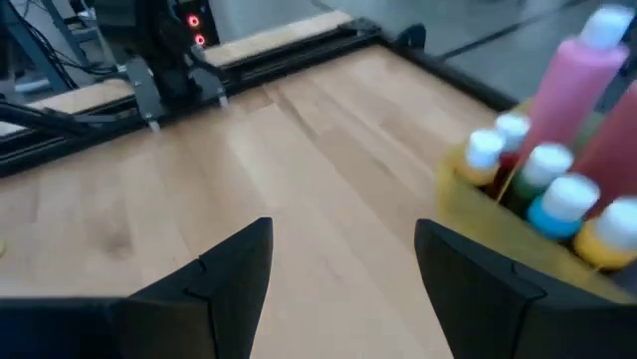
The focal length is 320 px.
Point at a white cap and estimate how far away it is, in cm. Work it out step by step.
Location: (571, 195)
Edges: (556, 218), (584, 176)
Apparent size = √((584 - 556)² + (218 - 176)²) = 50 px
Physical size ≈ 3.5 cm
Depth = focal length · physical size / apparent size = 320 · 3.5 / 50 = 22.4 cm
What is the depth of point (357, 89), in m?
0.509
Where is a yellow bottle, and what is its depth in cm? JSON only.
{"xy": [604, 244], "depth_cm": 21.8}
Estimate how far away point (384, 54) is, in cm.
57.7
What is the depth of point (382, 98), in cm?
48.8
